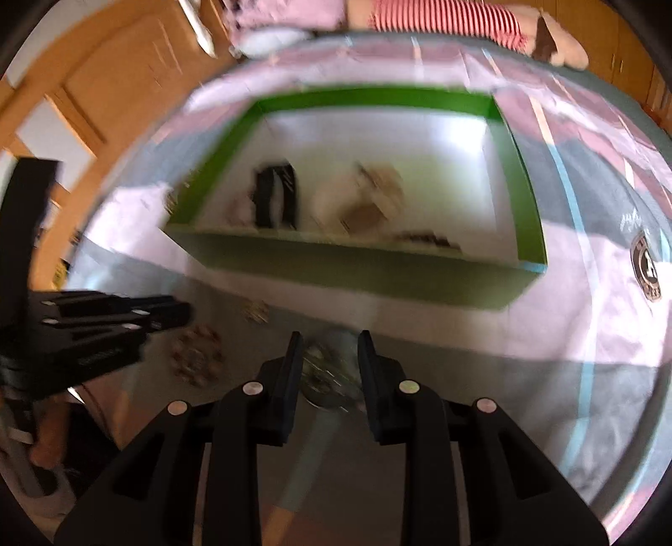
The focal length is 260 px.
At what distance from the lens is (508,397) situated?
0.139 metres

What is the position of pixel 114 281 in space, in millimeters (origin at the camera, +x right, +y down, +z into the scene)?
(-314, 10, 276)

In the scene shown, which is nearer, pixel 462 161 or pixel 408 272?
pixel 408 272

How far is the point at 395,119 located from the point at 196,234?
0.779ft

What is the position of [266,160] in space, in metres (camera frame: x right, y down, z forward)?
(-0.082, -0.144, 0.298)

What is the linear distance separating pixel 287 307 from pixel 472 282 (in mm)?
140

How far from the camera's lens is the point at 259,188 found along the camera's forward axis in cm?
19.3

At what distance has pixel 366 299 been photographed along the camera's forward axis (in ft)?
0.644

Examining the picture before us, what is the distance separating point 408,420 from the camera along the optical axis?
65mm

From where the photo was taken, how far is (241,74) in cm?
54.4

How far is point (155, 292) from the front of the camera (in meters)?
0.247

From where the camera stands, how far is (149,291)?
25.1 centimetres

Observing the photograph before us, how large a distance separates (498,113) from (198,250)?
30.3 centimetres

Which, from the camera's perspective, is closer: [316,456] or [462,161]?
[316,456]

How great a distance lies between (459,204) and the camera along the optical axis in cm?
21.4

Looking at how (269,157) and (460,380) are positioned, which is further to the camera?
(269,157)

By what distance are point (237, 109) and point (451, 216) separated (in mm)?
449
